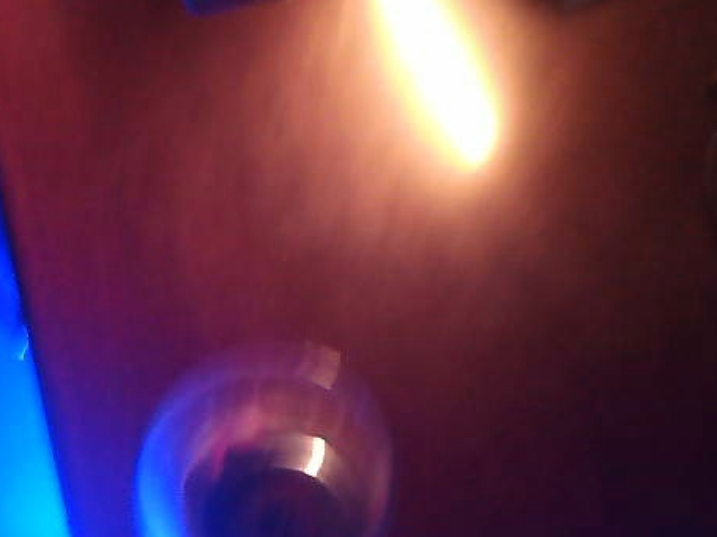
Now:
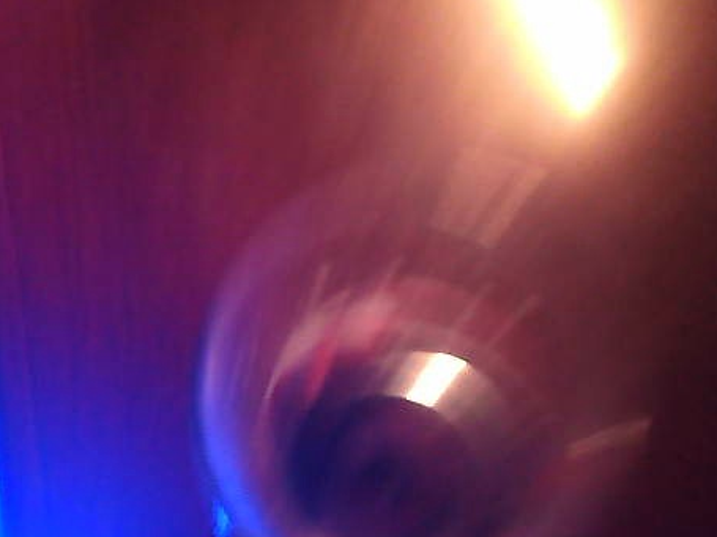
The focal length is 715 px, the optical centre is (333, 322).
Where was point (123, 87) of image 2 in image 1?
[121, 148]
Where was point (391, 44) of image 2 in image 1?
[318, 117]
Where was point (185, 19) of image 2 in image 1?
[164, 98]
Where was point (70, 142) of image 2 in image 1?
[82, 190]
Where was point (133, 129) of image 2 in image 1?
[130, 180]
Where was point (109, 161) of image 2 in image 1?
[114, 203]
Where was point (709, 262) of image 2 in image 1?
[538, 265]
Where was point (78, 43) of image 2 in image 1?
[83, 115]
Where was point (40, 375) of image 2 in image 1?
[73, 359]
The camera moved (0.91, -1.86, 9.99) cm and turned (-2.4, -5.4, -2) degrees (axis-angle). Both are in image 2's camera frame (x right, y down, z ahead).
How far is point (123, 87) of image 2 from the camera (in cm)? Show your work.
In image 1: (121, 148)
Lens distortion: small
Corrected for the turn = (121, 148) rotated by (2.4, 5.4, 2) degrees = (197, 114)
Parallax in x = 197 - 123 = 74 px
Pixels from centre = 197 - 333 = -136 px
Depth = (focal length * move right - pixels from centre * move ahead) / parallax = (715 * 0.91 - (-136) * 9.99) / 74 = (650.65 - (-1358.64)) / 74 = 2009.29 / 74 = 27.2 cm
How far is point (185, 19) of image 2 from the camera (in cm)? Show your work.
In image 1: (164, 98)
Lens distortion: small
Corrected for the turn = (164, 98) rotated by (2.4, 5.4, 2) degrees = (240, 64)
Parallax in x = 240 - 185 = 55 px
Pixels from centre = 240 - 333 = -93 px
Depth = (focal length * move right - pixels from centre * move ahead) / parallax = (715 * 0.91 - (-93) * 9.99) / 55 = (650.65 - (-929.07)) / 55 = 1579.72 / 55 = 28.7 cm
